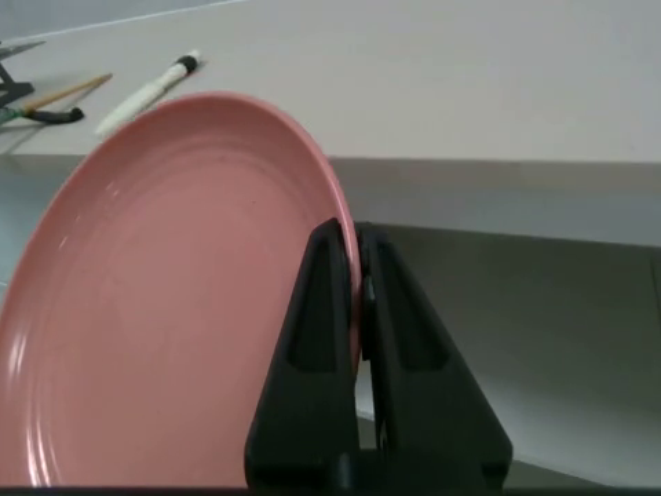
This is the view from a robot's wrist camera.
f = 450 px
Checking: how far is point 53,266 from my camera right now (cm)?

17.7cm

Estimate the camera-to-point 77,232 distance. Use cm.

17.7cm

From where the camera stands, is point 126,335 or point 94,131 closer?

point 126,335

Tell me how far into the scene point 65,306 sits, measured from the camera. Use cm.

17.6cm

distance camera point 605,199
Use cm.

22.3cm

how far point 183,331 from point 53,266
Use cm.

7.0cm

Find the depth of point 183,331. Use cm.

15.3cm

